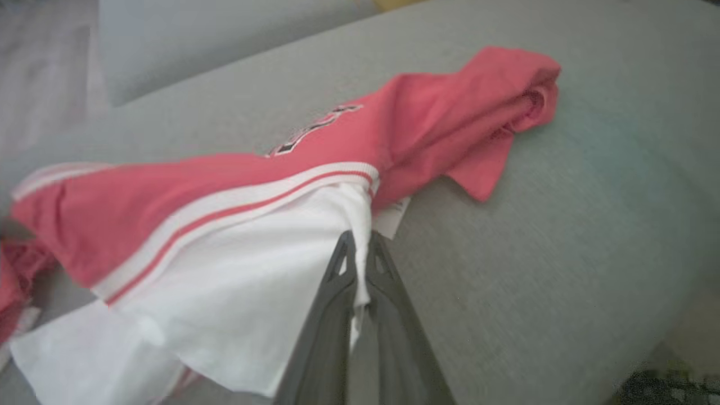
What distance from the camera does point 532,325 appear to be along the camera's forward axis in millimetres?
169

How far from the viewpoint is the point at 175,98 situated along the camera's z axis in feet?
1.000

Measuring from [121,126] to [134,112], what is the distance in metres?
0.027

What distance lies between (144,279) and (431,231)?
0.575 ft

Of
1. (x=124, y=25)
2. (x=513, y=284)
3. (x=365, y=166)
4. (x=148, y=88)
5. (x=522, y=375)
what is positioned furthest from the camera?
(x=124, y=25)

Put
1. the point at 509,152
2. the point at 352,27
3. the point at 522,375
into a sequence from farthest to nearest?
1. the point at 352,27
2. the point at 509,152
3. the point at 522,375

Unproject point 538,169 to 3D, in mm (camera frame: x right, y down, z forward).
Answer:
(145, -37, 220)

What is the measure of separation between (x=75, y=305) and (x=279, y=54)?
0.329 m

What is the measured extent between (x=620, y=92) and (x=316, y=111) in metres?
0.315

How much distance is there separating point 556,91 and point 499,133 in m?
0.083

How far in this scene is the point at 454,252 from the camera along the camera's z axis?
18.7 cm

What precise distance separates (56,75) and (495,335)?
1675mm

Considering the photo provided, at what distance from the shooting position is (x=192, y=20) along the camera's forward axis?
0.485 m

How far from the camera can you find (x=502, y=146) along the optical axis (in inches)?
8.56

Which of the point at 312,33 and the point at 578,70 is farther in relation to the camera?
the point at 312,33

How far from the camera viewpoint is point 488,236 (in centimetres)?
19.3

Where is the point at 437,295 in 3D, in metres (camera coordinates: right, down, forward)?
(0.050, 0.052, 0.174)

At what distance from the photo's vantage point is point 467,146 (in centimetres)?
20.1

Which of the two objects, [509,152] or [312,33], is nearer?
[509,152]

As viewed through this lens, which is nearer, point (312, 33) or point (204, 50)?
point (204, 50)

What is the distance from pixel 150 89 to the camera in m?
0.447

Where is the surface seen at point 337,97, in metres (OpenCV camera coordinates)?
(-0.022, -0.119, 0.275)

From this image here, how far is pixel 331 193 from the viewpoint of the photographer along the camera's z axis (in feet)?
0.403
